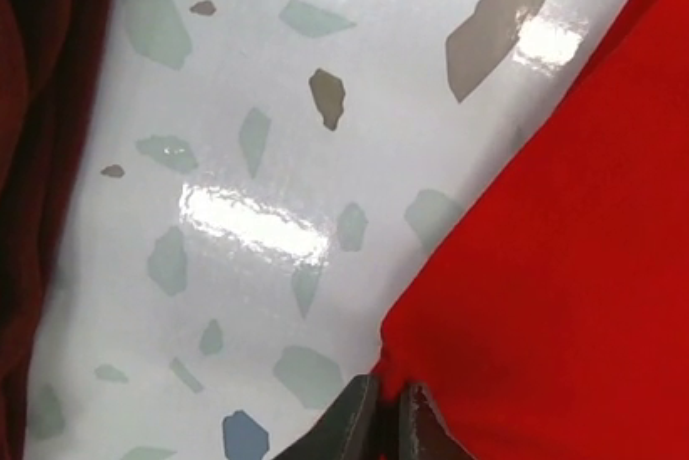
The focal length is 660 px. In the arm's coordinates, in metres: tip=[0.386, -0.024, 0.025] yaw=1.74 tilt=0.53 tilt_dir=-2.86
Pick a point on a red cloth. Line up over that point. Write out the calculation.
Red cloth: at (684, 319)
Where the gripper would land: (393, 369)
Error right in the picture ≈ 0.069 m
Error up in the picture ≈ 0.014 m
Picture right, in the arm's axes = (cos(yaw), sin(yaw)) = (cos(1.74), sin(1.74)) = (-0.168, 0.986)
Picture up, in the arm's axes = (-sin(yaw), cos(yaw)) = (-0.986, -0.168)
Move = error right × picture right + error up × picture up = 0.069 × (-0.168, 0.986) + 0.014 × (-0.986, -0.168) = (-0.025, 0.066) m
New position = tip + move = (0.386, -0.024) + (-0.025, 0.066) = (0.361, 0.042) m
Distance to move = √((-0.025)² + 0.066²) = 0.071 m
Already lined up (within 0.02 m)? 0.071 ≥ 0.02, so no
